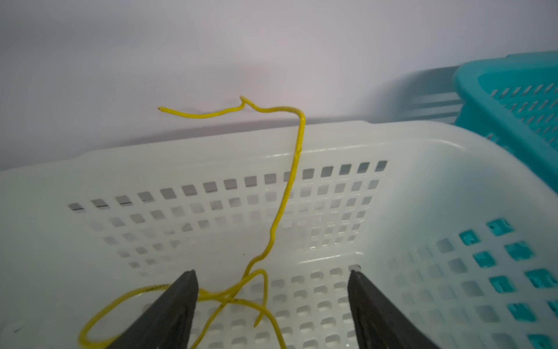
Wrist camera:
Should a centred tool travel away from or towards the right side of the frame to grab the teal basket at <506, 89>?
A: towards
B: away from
A
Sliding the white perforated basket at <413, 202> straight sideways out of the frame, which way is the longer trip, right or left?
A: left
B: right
A
